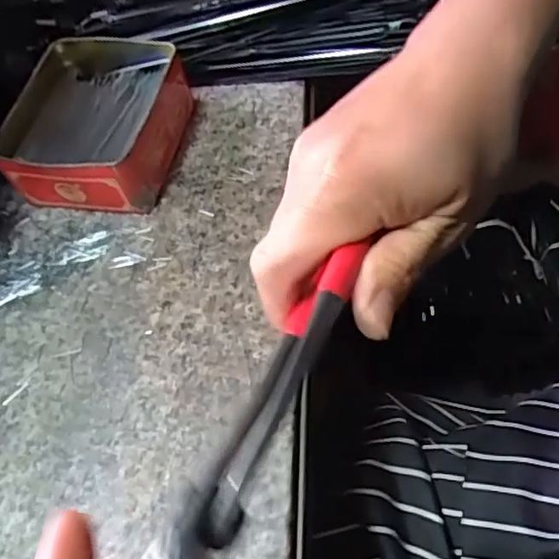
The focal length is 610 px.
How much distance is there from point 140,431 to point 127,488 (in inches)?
1.18

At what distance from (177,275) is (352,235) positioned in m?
0.219

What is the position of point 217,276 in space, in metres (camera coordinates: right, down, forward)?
(-0.038, -0.002, 0.387)

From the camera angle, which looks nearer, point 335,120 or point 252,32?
point 335,120

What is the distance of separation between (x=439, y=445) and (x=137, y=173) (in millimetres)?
283

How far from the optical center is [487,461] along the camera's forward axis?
41.9cm

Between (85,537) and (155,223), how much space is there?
28.6 centimetres

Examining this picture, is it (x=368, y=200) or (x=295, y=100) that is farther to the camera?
(x=295, y=100)

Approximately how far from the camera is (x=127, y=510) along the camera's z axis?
12.57 inches

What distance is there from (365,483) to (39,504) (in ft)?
0.676

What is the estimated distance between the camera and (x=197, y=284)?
1.267 ft

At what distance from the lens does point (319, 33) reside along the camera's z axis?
0.462 metres

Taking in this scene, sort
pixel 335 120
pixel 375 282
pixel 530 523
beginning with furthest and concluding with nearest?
pixel 530 523, pixel 335 120, pixel 375 282

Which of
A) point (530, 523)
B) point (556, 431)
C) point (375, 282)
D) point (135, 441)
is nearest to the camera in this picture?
point (375, 282)

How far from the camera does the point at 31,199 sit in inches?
17.36

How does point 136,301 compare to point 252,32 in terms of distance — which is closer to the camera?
point 136,301

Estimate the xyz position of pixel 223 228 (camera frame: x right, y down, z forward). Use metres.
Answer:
(-0.035, -0.033, 0.406)

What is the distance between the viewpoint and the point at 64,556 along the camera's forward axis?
14.8 cm

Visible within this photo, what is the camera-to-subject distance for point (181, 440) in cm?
33.4

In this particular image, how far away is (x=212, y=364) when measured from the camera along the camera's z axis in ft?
1.166

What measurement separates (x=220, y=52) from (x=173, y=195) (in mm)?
128

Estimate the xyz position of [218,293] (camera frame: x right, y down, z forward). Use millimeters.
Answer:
(-36, 9, 380)

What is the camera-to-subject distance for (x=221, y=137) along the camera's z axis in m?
0.451
